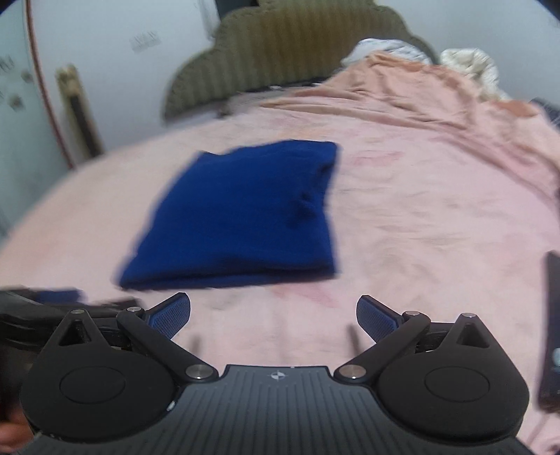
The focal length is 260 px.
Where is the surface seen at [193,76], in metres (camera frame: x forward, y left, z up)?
(1.255, 0.491, 0.914)

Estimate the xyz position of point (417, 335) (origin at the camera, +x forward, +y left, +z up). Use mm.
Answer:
(72, -46, -33)

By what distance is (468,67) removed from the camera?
0.50 metres

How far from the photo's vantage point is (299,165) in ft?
0.94

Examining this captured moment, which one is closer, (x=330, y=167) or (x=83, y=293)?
(x=83, y=293)

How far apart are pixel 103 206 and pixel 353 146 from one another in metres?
0.46

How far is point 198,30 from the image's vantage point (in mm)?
1135

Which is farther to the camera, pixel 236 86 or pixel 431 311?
pixel 236 86

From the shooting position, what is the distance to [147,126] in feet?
4.47

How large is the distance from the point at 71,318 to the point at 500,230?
325 millimetres

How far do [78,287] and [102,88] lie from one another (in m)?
1.54

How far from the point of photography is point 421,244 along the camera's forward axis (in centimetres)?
20.5

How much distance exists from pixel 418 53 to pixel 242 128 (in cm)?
77.2

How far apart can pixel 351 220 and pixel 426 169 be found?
0.485 ft

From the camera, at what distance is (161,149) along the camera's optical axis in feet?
2.03

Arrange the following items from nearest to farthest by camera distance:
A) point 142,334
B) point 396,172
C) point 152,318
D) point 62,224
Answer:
point 142,334
point 152,318
point 396,172
point 62,224

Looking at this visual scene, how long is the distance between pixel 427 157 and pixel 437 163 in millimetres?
20

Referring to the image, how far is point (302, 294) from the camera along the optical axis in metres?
0.19

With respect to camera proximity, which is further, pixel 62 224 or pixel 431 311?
pixel 62 224

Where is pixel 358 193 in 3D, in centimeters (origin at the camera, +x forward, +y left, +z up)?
(28.4, -9.1, 4.6)

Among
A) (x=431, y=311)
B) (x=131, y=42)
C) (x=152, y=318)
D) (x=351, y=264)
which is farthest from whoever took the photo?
(x=131, y=42)

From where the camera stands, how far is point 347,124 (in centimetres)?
47.1

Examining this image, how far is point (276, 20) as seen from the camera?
1162 millimetres
